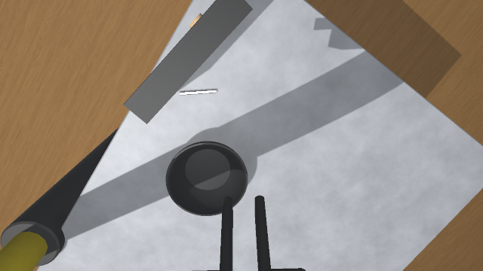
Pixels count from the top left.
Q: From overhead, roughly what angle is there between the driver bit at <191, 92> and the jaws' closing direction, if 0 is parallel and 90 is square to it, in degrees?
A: 2 degrees.
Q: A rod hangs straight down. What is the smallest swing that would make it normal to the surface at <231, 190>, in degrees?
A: 52 degrees.
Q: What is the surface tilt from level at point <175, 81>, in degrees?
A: 0 degrees.
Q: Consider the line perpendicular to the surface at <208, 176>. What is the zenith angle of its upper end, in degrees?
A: 0 degrees.
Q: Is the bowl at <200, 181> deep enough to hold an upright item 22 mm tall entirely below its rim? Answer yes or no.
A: Yes.
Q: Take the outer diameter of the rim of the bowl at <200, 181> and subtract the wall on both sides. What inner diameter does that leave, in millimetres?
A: 119 mm.
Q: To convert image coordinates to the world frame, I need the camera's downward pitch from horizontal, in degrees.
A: 71 degrees.
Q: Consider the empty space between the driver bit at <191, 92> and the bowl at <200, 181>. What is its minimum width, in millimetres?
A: 72 mm.
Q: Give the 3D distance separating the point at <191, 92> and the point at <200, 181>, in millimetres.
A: 150 mm.
